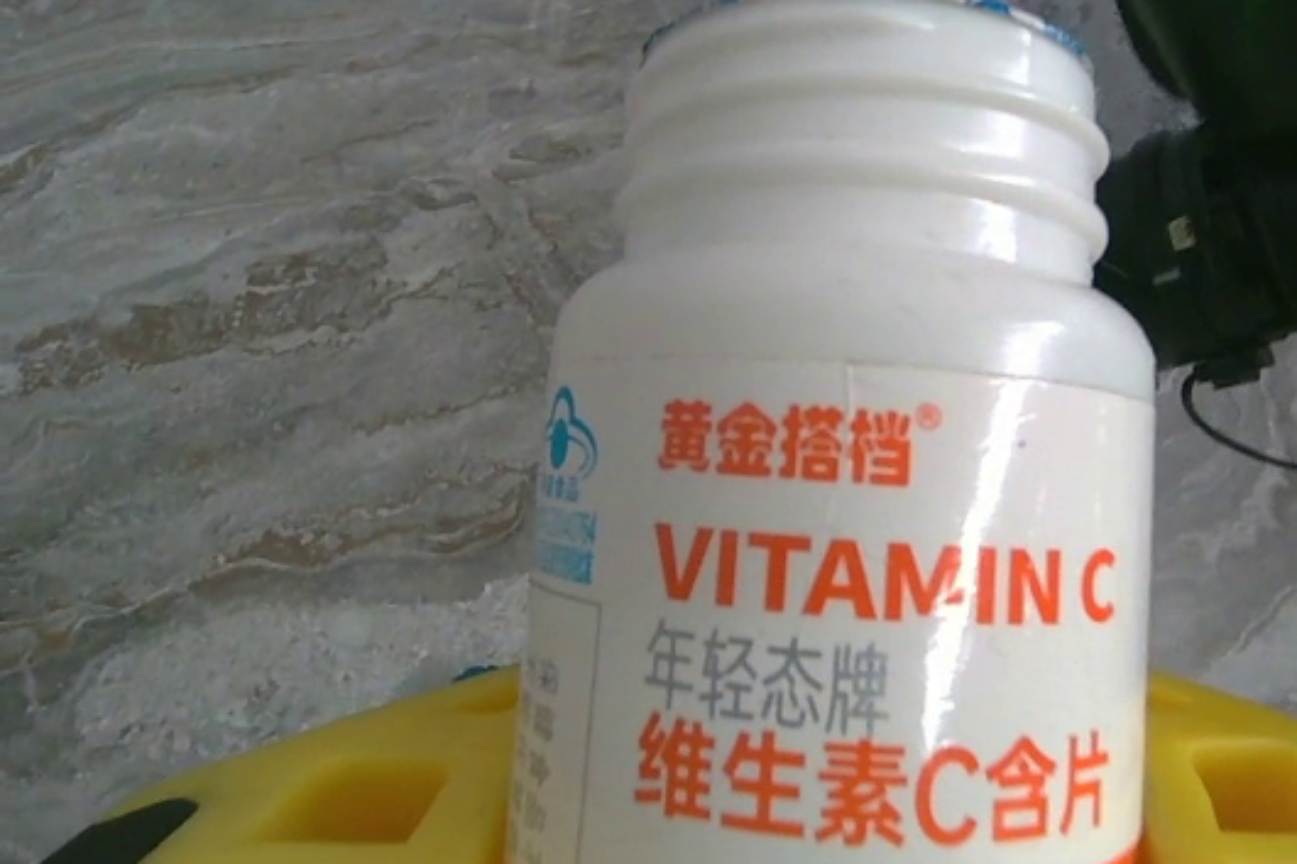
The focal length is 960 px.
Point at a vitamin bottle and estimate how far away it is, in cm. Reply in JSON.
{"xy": [855, 495], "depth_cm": 5.4}
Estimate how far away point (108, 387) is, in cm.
29.7
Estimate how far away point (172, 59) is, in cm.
40.2
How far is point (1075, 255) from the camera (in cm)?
6.6
